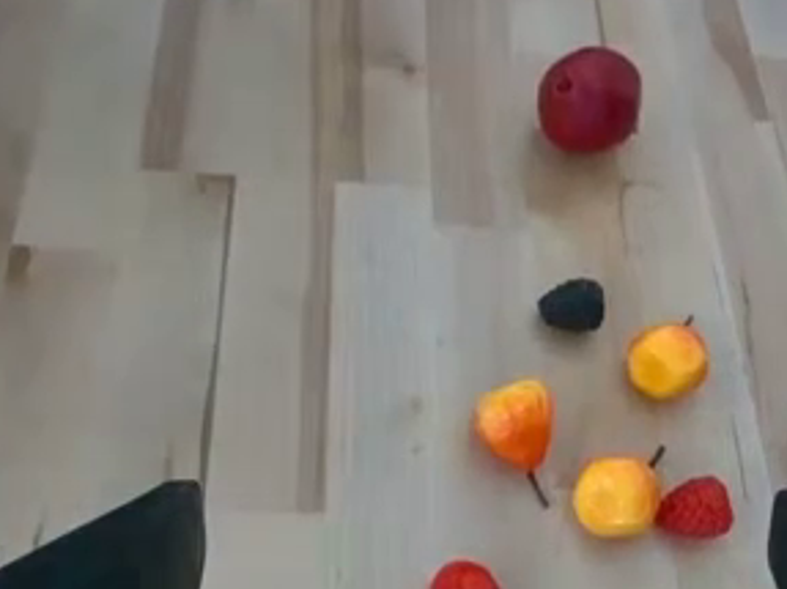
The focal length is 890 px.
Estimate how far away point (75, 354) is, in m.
0.34
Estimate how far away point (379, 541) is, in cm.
32.2
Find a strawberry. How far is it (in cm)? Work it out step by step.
Location: (692, 513)
Edges: (659, 508), (730, 508)
Size in pixels = 730 - 659 = 71 px
Physical size ≈ 2.5 cm
Distance from the camera = focal length × physical size / size in pixels = 890 × 2.5 / 71 = 31.3 cm
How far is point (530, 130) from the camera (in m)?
0.43
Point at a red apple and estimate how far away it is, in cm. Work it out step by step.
Location: (588, 94)
Edges: (589, 47), (589, 152)
Size in pixels = 152 - 47 = 105 px
Physical size ≈ 4.5 cm
Distance from the camera = focal length × physical size / size in pixels = 890 × 4.5 / 105 = 38.1 cm
